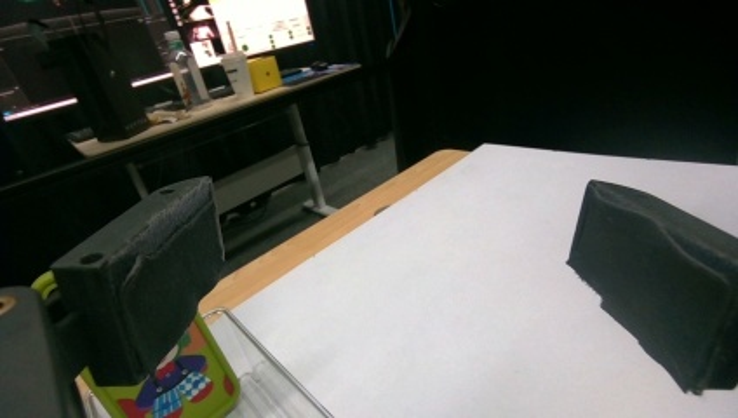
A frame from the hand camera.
Judging by depth only, is pixel (108, 124) nearer to the viewer than pixel (338, 403)?
A. Yes B. No
B
Depth of pixel (549, 82) from the viewer?
A. 106.7 cm B. 66.1 cm C. 25.4 cm D. 41.0 cm
A
Quick one: pixel (131, 382) nearer the lens than pixel (0, 277)?
A. Yes B. No
A
Depth to pixel (622, 49), please.
A. 43.2 cm B. 177.8 cm C. 87.6 cm
C
Give the depth of pixel (587, 375) relative to the camera.
A. 26.5 cm B. 16.1 cm
A
